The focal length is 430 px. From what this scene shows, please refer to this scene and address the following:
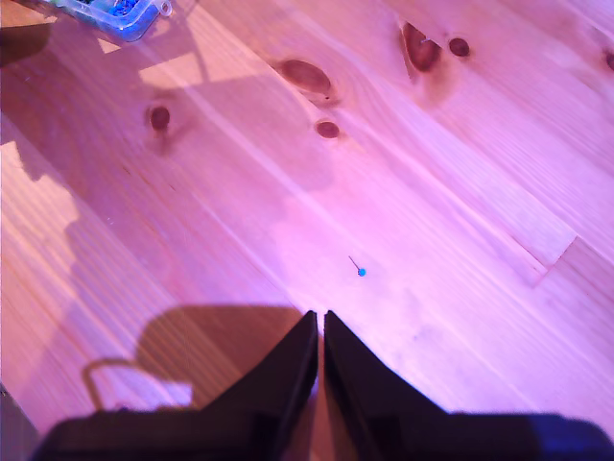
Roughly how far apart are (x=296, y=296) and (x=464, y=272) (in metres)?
0.093

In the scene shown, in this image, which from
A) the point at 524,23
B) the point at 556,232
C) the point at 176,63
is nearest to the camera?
the point at 556,232

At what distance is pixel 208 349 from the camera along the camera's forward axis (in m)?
0.221

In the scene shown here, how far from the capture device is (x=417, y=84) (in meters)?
0.280

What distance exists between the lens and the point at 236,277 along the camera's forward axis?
234mm

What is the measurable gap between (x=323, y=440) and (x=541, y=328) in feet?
0.419

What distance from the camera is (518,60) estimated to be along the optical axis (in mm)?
289

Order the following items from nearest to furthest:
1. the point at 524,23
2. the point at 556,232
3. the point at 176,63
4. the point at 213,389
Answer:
1. the point at 213,389
2. the point at 556,232
3. the point at 176,63
4. the point at 524,23

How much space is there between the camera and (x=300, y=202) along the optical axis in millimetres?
250

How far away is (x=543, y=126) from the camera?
0.273m

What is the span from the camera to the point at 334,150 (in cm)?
26.2

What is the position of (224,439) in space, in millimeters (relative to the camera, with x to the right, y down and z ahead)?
(-11, 25, 53)

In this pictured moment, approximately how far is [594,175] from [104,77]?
307 mm

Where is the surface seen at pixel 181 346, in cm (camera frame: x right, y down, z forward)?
(-6.7, 5.7, 22.1)

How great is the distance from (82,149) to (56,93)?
0.146 feet

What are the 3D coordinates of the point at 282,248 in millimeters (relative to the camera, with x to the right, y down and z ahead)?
(-17, 8, 241)

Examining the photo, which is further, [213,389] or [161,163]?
[161,163]

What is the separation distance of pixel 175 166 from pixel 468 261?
177 mm

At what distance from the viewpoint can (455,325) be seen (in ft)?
0.755

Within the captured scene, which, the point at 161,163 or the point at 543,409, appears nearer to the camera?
the point at 543,409

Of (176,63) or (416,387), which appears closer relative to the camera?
(416,387)

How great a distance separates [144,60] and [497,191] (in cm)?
23.4

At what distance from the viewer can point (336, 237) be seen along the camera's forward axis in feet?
0.800
